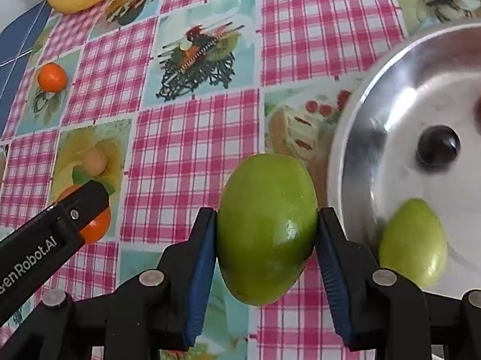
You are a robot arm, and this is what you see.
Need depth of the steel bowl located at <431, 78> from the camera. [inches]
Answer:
8.3
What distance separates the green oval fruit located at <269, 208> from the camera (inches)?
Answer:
4.0
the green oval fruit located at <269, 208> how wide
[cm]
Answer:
3.4
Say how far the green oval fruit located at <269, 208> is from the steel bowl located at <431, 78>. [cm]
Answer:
17.3
